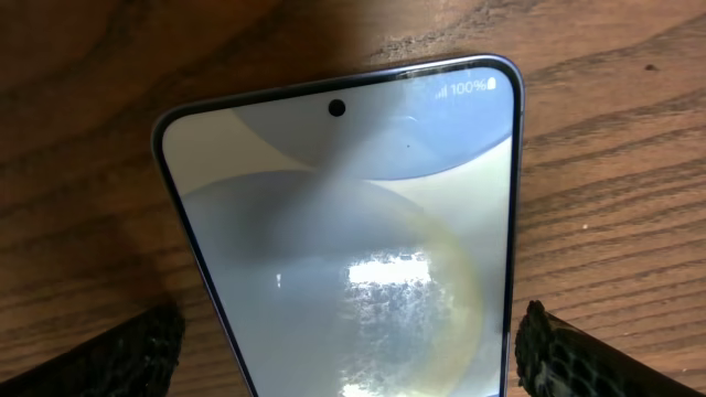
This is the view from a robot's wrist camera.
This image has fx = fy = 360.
What distance separates the phone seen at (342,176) from the camera, in inches? A rough figure will do. Say it as you would aloud.
Three inches

Is the gripper lined up with the phone to within 0.78 inches? Answer yes or no.
No

